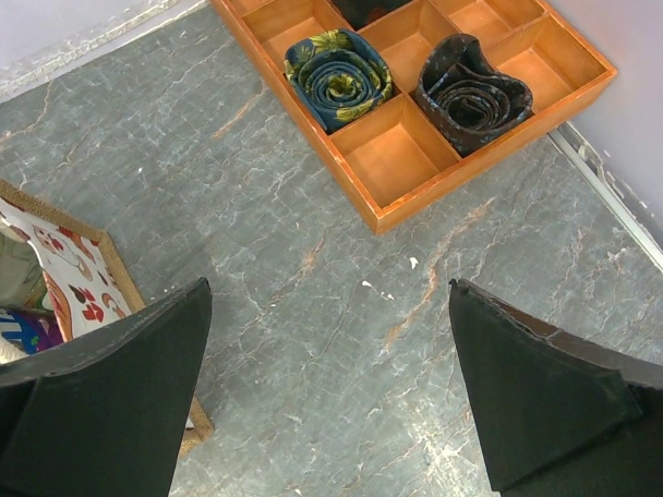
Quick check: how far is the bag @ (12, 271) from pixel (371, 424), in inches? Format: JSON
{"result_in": 11.4}

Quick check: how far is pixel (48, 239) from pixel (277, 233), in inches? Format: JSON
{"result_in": 7.2}

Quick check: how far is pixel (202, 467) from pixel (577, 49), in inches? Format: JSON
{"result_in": 19.7}

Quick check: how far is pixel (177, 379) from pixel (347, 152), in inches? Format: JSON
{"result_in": 12.7}

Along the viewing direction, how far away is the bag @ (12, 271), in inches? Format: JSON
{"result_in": 11.4}

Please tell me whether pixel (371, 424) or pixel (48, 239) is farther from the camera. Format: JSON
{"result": "pixel (371, 424)"}

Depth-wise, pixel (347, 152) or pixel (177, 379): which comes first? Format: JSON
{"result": "pixel (177, 379)"}

